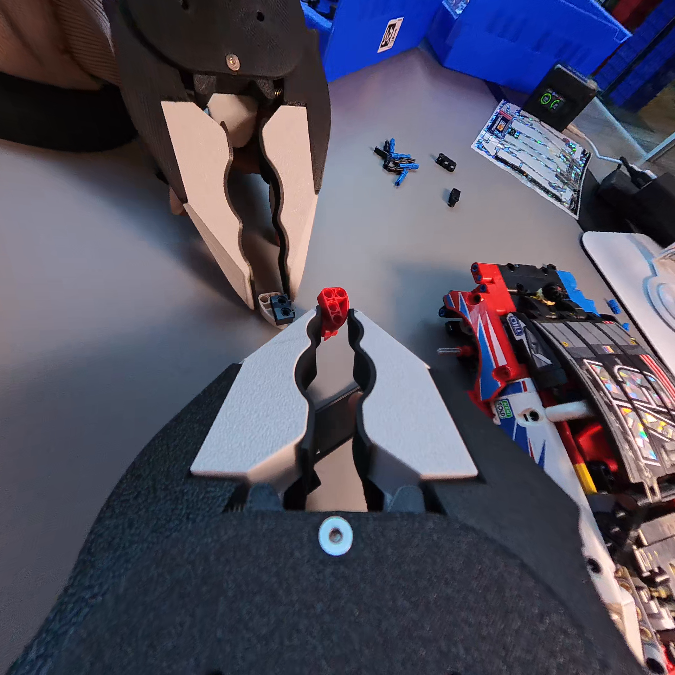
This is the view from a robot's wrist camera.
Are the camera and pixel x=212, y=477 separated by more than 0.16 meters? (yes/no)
No
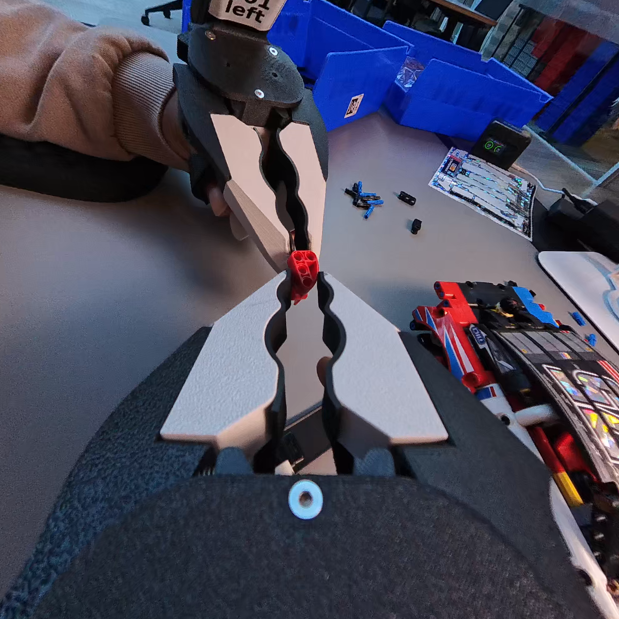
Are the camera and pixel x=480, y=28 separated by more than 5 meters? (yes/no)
No
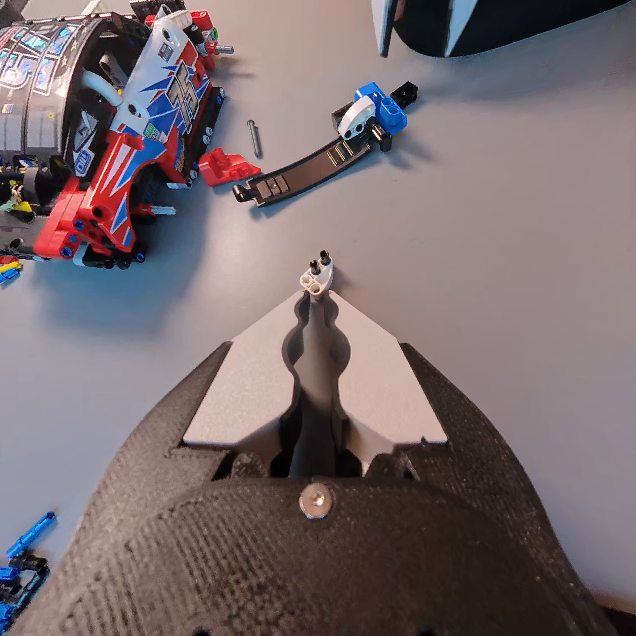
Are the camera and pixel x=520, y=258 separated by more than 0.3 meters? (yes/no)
No
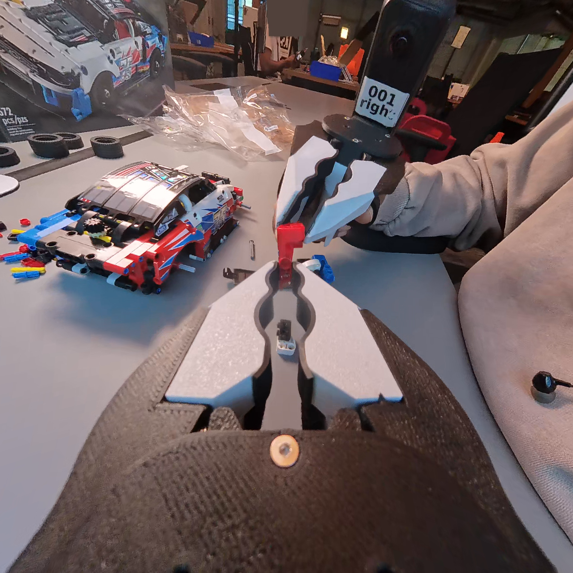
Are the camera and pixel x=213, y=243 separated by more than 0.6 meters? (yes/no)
No
